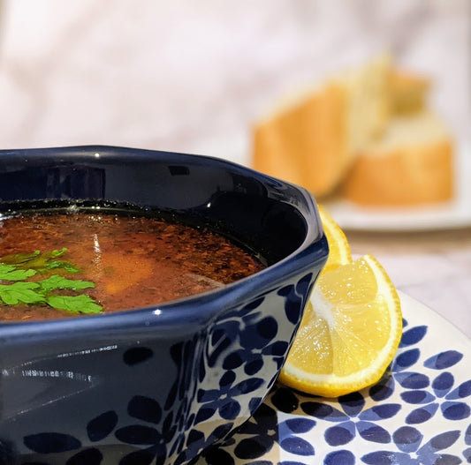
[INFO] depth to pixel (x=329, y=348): 46.3 centimetres
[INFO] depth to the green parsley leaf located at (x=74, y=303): 41.1 centimetres
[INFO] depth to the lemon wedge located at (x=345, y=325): 47.1 centimetres
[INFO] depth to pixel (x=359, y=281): 48.3 centimetres
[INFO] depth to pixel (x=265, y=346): 40.0 centimetres
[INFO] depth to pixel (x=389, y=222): 69.7 centimetres
